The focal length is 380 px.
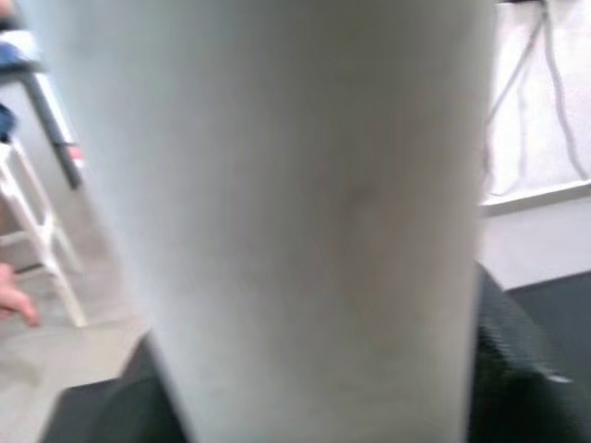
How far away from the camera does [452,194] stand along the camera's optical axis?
0.05 metres

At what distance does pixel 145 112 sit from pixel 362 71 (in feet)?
0.08

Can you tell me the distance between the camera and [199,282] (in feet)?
0.17

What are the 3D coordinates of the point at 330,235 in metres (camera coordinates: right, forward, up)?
(0.004, 0.049, -0.002)

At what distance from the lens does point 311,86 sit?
4.2 cm

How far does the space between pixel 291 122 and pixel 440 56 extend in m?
0.02

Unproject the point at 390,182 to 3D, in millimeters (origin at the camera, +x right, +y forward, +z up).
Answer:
(11, 46, 4)

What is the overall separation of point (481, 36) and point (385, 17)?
0.01 meters

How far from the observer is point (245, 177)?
0.150ft

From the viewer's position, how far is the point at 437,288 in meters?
0.05

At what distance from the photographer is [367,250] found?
49mm

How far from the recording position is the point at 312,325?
54 millimetres

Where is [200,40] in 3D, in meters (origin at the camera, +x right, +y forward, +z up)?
(-0.010, 0.040, 0.019)

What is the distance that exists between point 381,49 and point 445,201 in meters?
0.02

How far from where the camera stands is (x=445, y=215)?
0.161 ft

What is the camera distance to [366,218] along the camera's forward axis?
0.156ft

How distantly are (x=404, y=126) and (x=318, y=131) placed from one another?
0.033ft

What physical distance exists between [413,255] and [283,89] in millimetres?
27
